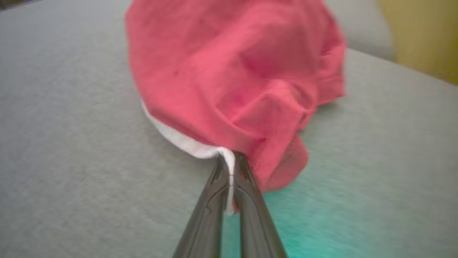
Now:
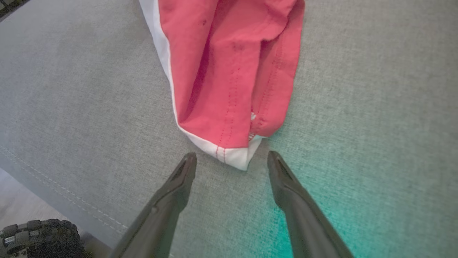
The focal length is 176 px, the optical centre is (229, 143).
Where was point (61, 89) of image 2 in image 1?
out of view
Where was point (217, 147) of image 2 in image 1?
moved
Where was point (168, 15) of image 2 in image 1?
moved
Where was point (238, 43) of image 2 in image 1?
moved
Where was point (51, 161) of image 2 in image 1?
out of view
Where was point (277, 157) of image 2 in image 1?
moved
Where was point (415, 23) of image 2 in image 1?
[412, 196]
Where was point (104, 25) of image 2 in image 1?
[34, 110]
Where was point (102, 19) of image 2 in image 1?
[36, 99]
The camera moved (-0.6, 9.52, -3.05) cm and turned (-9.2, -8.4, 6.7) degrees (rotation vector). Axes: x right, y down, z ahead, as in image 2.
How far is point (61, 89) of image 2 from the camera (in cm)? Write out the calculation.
Match in image 1: out of view, so can't triangulate
Depth by eye: about 16.0 cm
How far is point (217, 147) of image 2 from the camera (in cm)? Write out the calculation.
Match in image 1: it moved, so can't triangulate
Depth by eye: about 9.9 cm
